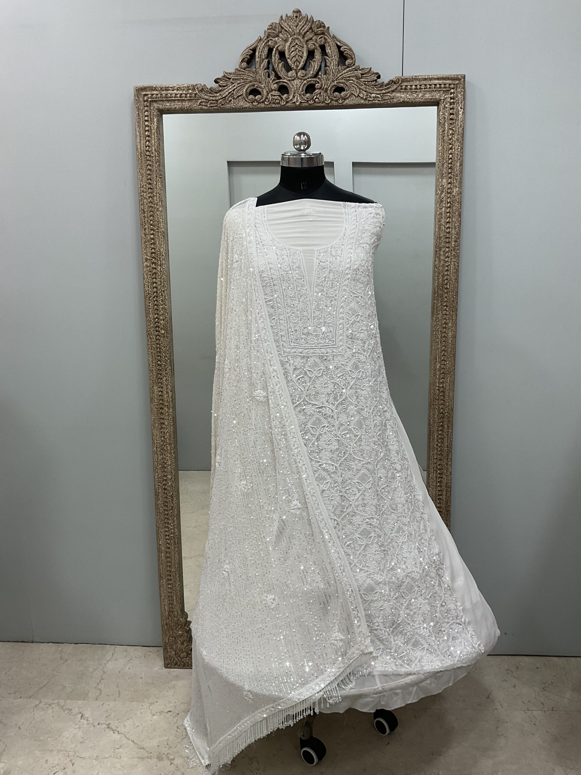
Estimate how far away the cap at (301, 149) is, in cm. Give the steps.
Edge pixels: (281, 155), (323, 155)
Real size ≈ 10.4 cm
Size in pixels = 323 - 281 = 42 px
Focal length ≈ 650 px
Distance = focal length · real size / size in pixels = 650 · 10.4 / 42 = 161.0 cm
